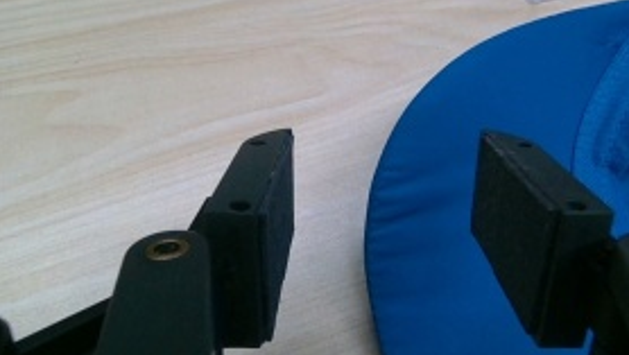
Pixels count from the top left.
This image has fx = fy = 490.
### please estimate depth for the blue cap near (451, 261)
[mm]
About 135 mm.

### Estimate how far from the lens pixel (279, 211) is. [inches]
I'd estimate 3.7 in.

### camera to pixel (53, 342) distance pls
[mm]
The camera is 68 mm from pixel (53, 342).

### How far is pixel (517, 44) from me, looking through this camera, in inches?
About 5.4 in.

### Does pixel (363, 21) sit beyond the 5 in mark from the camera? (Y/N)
Y

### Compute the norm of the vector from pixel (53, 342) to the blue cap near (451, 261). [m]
Just about 0.099 m.

